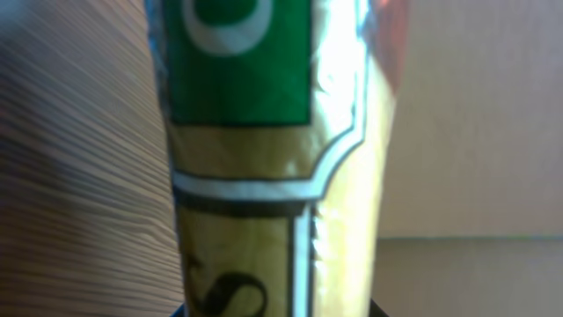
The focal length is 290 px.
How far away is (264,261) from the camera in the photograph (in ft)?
0.182

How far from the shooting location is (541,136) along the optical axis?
0.303 meters

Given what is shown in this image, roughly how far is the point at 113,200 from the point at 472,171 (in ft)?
1.341

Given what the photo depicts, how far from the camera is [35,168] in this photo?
0.115 m

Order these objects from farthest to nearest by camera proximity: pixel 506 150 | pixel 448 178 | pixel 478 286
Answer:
pixel 478 286, pixel 448 178, pixel 506 150

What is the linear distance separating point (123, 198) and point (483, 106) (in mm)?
319

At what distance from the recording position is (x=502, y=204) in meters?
0.440

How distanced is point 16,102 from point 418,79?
27.8 centimetres

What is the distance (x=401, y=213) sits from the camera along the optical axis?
0.509 metres

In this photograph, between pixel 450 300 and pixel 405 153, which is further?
pixel 450 300

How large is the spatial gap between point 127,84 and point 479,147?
0.364m

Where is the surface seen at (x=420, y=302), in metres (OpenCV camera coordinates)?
(0.305, 0.311, 0.607)

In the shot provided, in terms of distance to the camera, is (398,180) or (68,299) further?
(398,180)

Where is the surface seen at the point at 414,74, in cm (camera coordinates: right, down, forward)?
(12.2, -7.4, 25.5)

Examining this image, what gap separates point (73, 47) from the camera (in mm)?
135

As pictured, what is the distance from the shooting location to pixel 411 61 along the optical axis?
0.799 ft

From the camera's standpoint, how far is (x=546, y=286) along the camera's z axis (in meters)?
0.533
